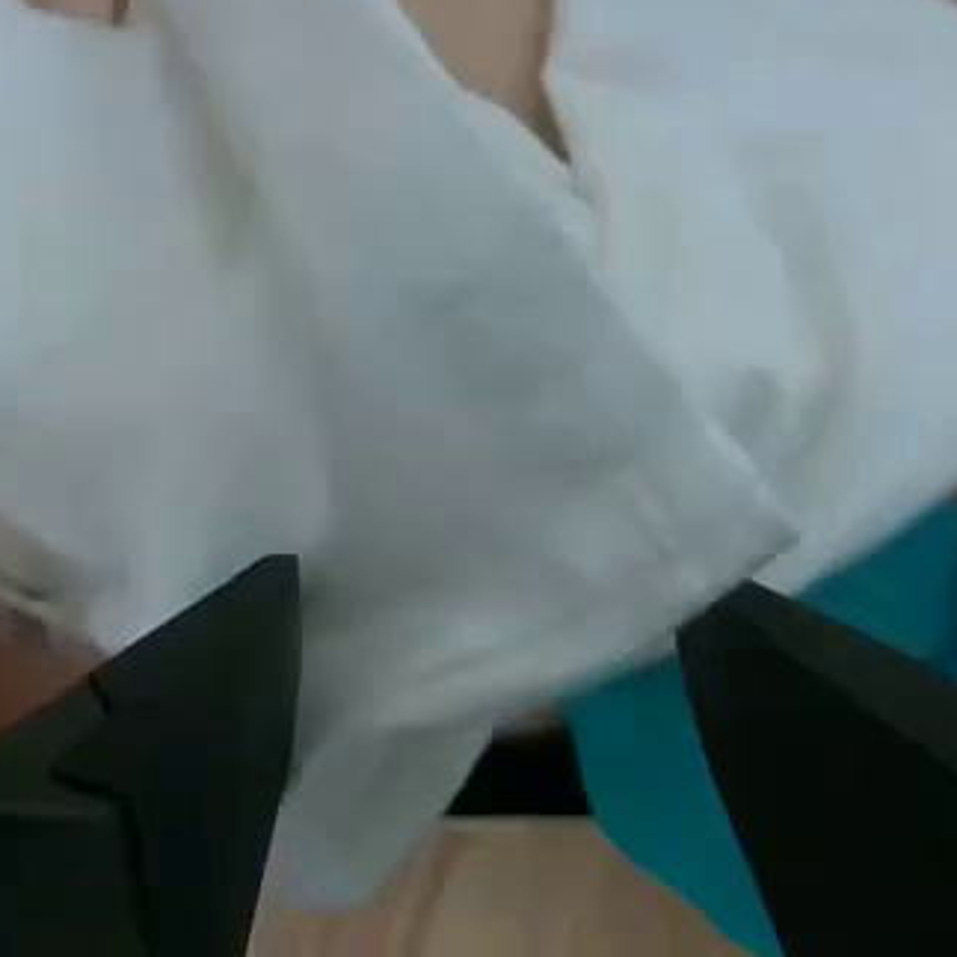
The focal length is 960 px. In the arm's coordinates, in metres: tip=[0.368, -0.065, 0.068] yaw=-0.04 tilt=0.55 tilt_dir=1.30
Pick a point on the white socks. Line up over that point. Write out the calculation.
White socks: pixel (336, 398)
Where the gripper would land: (493, 599)
Offset right in the picture: about -0.018 m
Offset up in the picture: about 0.023 m
Picture right, in the arm's axes = (cos(yaw), sin(yaw)) = (cos(-0.04), sin(-0.04)) = (0.999, -0.040)
Picture up, in the arm's axes = (-sin(yaw), cos(yaw)) = (0.040, 0.999)
Move = offset right * picture right + offset up * picture up = -0.018 * (0.999, -0.040) + 0.023 * (0.040, 0.999) = (-0.017, 0.024) m
Goal = tip + move = (0.368, -0.065) + (-0.017, 0.024) = (0.351, -0.041) m
Length of the move = sqrt((-0.017)^2 + 0.024^2) = 0.029 m
Lined up already (within 0.02 m)? 0.029 >= 0.02, so no
